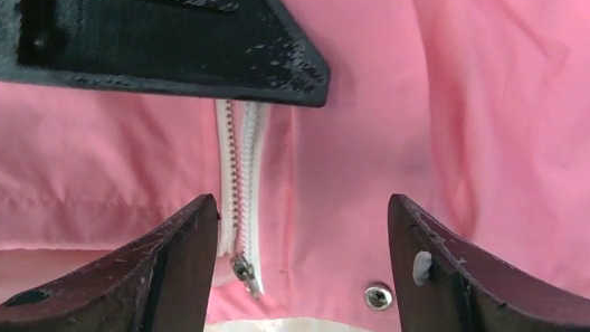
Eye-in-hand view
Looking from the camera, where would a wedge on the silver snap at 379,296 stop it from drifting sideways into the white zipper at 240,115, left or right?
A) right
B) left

B

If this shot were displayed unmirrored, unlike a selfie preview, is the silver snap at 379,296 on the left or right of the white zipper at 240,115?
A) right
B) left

A

